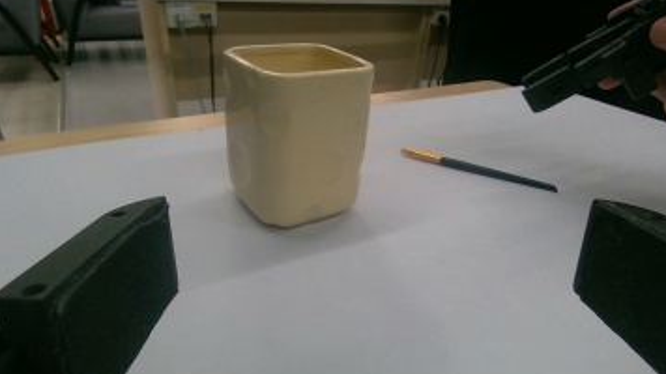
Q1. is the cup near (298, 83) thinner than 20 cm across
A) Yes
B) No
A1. A) Yes

